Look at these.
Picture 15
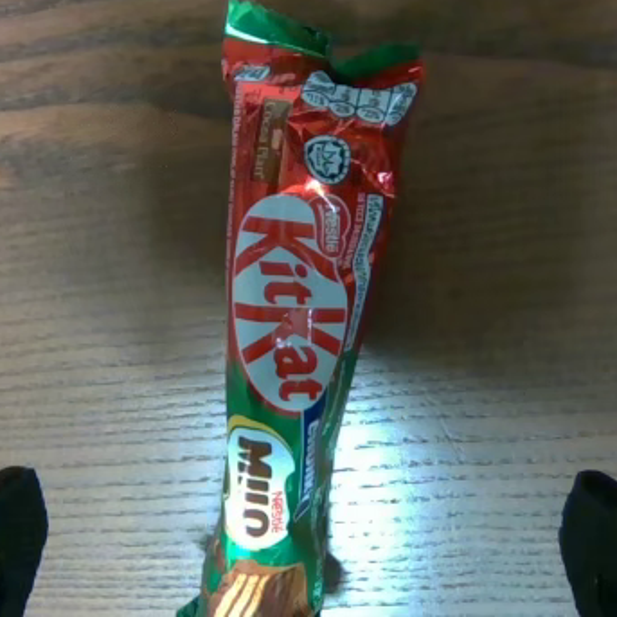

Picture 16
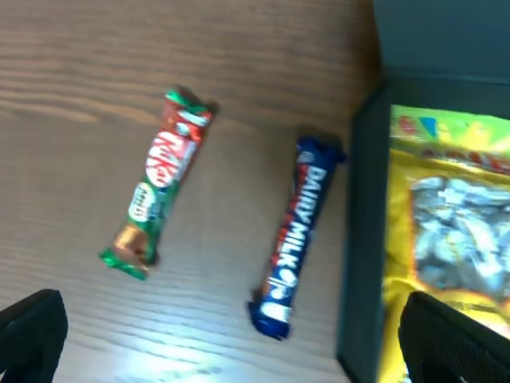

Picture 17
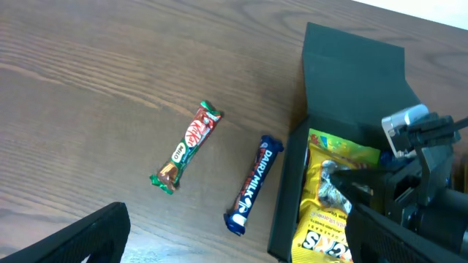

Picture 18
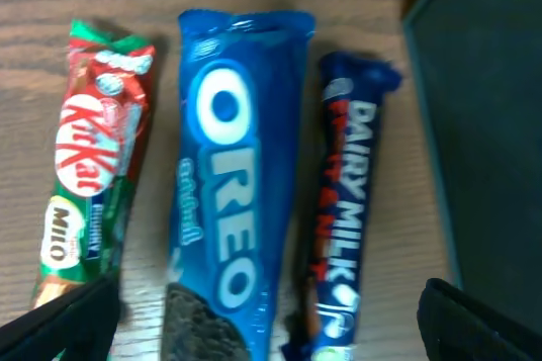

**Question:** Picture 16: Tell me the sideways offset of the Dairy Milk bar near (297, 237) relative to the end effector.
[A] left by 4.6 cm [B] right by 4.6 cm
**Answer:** [B]

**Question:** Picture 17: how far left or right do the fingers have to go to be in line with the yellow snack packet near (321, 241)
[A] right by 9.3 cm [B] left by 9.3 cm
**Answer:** [A]

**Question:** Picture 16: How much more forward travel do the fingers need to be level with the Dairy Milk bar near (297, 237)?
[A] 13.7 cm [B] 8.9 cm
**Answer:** [A]

